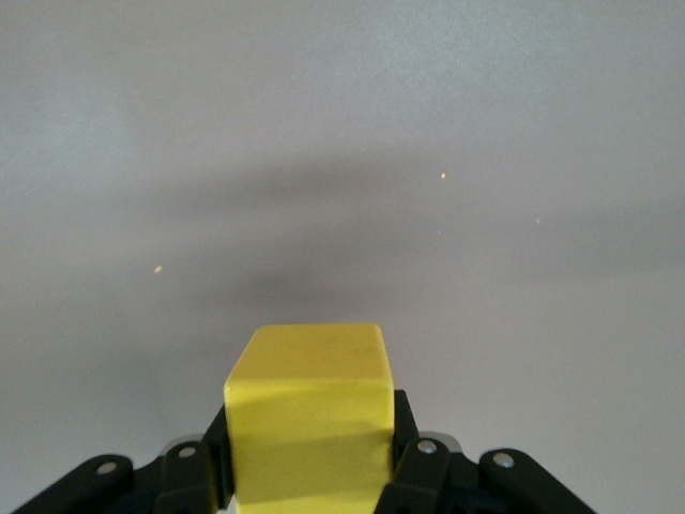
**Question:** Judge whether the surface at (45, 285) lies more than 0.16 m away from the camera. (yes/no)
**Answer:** yes

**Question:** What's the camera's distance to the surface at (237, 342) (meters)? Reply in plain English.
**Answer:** Seen from the camera, the surface at (237, 342) lies at a depth of 0.375 m.

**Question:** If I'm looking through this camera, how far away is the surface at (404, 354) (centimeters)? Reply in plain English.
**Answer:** The depth of the surface at (404, 354) is 36.7 cm.

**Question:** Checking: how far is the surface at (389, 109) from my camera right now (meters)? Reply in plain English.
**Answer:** The surface at (389, 109) lies at roughly 0.300 m from the camera.

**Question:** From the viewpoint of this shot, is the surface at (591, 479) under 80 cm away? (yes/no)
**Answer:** yes

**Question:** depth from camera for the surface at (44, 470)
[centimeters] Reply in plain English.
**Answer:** The camera sees the surface at (44, 470) at a depth of 44.7 cm.

